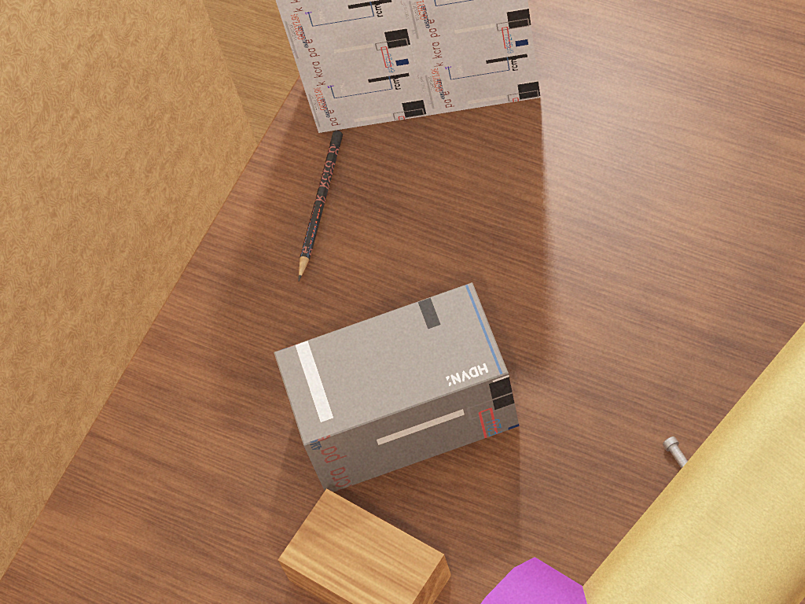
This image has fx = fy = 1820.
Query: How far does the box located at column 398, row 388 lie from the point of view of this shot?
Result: around 108.2 centimetres
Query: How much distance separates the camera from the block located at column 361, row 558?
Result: around 107.6 centimetres
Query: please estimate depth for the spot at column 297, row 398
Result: around 108.8 centimetres
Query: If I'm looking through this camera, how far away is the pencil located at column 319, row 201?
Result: around 123.6 centimetres
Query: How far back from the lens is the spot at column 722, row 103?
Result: around 123.6 centimetres
